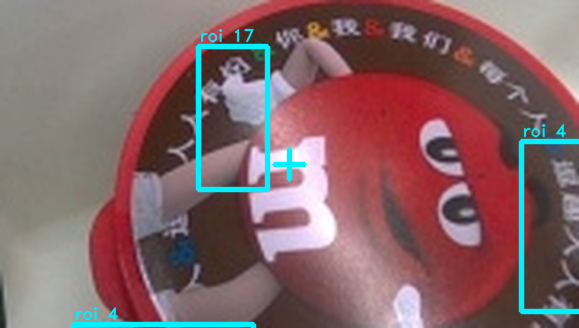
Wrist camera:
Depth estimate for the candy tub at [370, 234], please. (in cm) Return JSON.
{"result_cm": 8.3}
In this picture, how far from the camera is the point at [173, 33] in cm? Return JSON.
{"result_cm": 11.6}
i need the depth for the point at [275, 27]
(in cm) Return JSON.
{"result_cm": 9.6}
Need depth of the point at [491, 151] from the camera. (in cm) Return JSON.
{"result_cm": 9.0}
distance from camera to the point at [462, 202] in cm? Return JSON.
{"result_cm": 8.6}
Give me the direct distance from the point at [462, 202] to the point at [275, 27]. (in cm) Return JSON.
{"result_cm": 3.4}
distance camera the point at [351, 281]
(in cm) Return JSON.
{"result_cm": 8.0}
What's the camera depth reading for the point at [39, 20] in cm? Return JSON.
{"result_cm": 9.9}
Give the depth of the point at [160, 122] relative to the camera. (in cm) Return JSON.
{"result_cm": 8.8}
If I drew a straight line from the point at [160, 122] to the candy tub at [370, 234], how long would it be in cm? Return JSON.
{"result_cm": 3.0}
